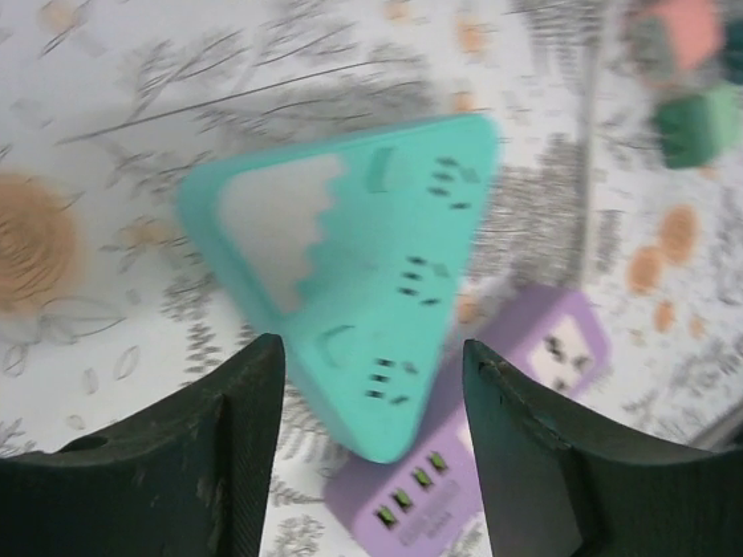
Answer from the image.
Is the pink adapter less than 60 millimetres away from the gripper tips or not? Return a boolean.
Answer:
False
